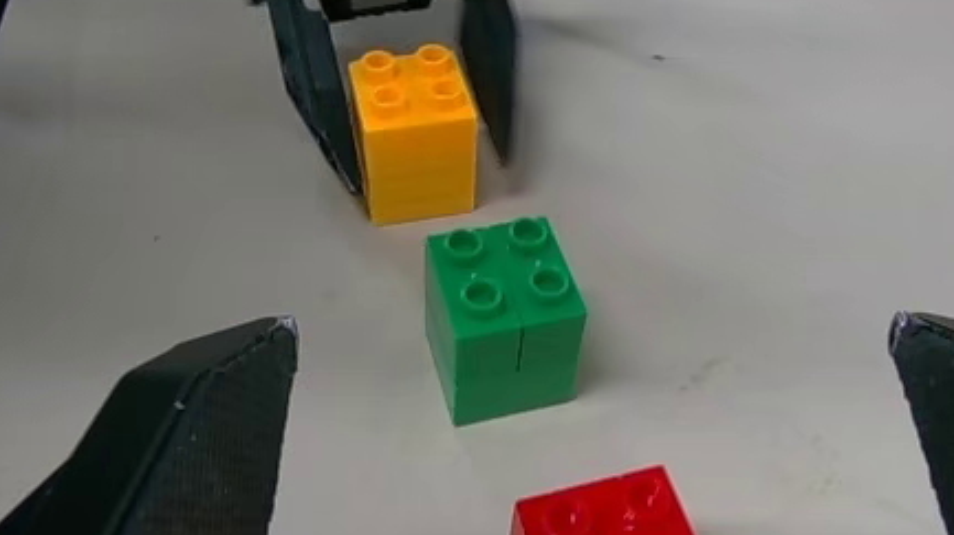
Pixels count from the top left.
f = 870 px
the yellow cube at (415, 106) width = 32 millimetres
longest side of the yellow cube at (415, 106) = 45 millimetres
